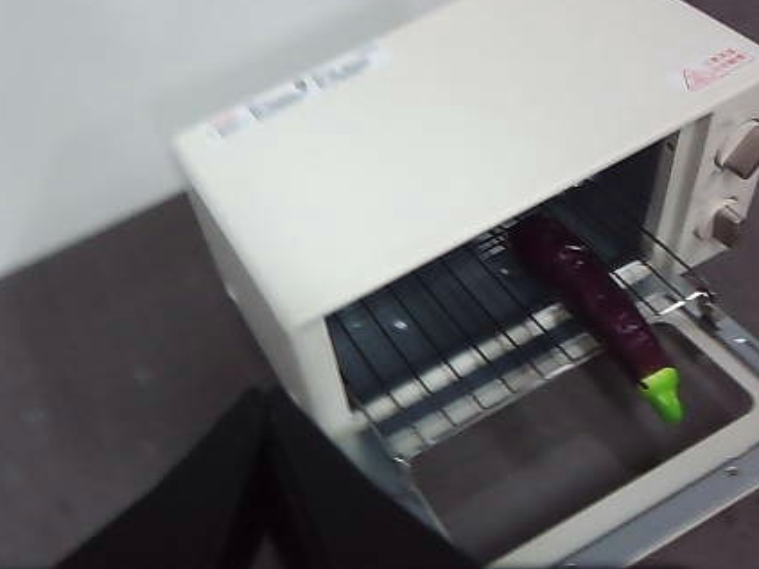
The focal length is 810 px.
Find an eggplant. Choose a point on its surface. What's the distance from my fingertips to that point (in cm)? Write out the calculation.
Where the fingertips would meet: pixel (269, 446), depth ≈ 12.3 cm
Eggplant: pixel (600, 304), depth ≈ 56.3 cm
Ahead = object depth - fingertip depth = 56.3 - 12.3 = 44.0 cm
Right of the fingertips ≈ 23.1 cm
Down from the fingertips ≈ 0.7 cm
Total distance = sqrt(ahead^2 + right^2 + down^2) = sqrt(44.0^2 + 23.1^2 + 0.7^2) = 49.7 cm
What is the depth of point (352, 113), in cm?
56.9
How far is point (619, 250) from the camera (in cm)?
61.8
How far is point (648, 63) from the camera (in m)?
0.54
